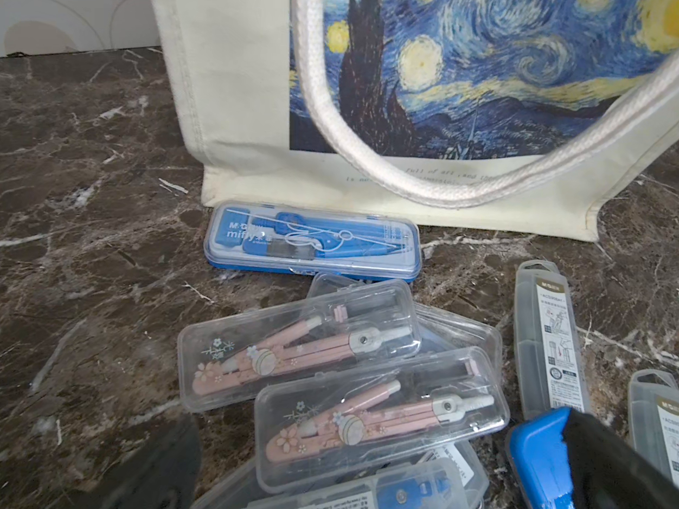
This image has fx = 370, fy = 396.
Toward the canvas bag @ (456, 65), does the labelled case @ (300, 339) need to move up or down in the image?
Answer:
up
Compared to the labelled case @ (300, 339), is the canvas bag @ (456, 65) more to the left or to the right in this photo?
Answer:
right
